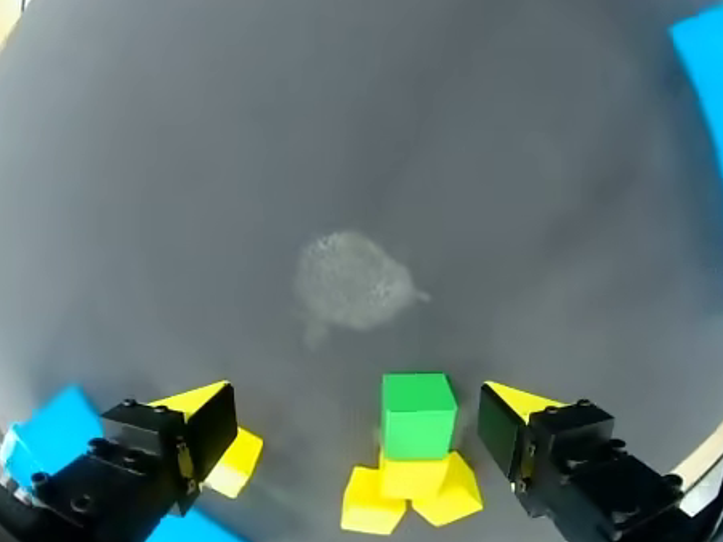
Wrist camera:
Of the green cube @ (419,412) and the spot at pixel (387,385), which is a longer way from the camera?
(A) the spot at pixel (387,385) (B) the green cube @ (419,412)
(A) the spot at pixel (387,385)
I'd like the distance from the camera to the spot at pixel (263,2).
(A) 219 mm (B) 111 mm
(B) 111 mm
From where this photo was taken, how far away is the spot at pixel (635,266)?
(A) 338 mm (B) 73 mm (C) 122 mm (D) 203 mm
(C) 122 mm
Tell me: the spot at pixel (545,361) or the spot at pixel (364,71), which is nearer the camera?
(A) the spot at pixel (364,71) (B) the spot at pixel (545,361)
(A) the spot at pixel (364,71)
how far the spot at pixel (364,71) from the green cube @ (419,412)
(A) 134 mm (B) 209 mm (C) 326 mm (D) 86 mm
(A) 134 mm
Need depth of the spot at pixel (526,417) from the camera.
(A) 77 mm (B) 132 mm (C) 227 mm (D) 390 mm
(A) 77 mm
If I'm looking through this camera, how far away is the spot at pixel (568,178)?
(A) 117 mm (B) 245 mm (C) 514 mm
(A) 117 mm
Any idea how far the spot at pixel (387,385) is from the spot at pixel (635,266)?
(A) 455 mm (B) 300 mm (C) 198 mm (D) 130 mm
(D) 130 mm
